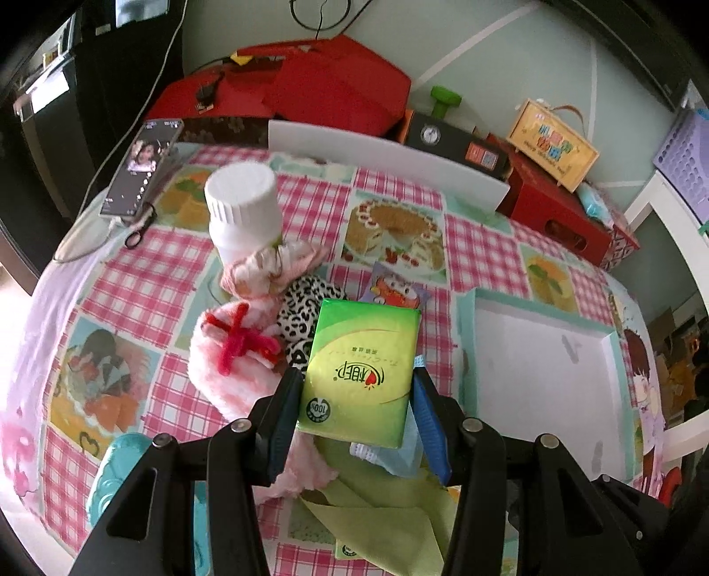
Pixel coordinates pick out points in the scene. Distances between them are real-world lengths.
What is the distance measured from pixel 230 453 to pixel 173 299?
19.9cm

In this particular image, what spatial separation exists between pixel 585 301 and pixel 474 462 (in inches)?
17.08

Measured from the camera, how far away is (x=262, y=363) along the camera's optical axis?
16.5 centimetres

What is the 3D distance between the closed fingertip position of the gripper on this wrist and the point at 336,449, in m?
0.082

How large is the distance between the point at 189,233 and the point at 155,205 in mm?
84

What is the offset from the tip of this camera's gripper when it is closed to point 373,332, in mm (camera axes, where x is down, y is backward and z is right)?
(-23, 12, 9)

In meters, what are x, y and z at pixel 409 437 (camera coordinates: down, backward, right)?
(0.084, -0.155, 0.035)

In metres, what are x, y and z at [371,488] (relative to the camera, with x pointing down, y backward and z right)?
(0.116, -0.144, 0.011)

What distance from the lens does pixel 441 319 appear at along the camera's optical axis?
0.251 meters

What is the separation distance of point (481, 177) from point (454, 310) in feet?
0.842

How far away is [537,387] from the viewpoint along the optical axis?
8.94 inches

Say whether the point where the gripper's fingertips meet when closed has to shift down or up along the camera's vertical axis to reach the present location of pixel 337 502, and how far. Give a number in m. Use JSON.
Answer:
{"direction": "down", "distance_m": 0.082}

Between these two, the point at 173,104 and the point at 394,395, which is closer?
the point at 394,395

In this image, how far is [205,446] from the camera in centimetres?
7.0

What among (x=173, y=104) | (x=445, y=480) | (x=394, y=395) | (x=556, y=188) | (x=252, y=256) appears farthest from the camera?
(x=556, y=188)

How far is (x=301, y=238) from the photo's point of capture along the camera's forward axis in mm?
269

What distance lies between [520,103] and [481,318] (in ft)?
2.007

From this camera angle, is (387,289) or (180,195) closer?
(387,289)

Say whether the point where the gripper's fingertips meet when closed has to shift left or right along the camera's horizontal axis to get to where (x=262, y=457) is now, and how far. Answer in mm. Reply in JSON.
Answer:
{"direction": "left", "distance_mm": 26}

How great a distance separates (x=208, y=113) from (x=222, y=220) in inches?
14.97

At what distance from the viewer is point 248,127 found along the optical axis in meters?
0.453

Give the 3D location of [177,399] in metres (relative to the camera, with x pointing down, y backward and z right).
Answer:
(0.073, -0.169, -0.136)

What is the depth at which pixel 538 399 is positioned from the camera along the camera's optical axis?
0.722 feet

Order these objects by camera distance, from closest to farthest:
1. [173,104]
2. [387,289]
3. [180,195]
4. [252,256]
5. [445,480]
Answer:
1. [445,480]
2. [252,256]
3. [387,289]
4. [180,195]
5. [173,104]

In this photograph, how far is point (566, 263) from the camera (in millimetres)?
352

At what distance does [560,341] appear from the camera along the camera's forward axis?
264 millimetres

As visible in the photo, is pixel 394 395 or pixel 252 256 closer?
pixel 394 395
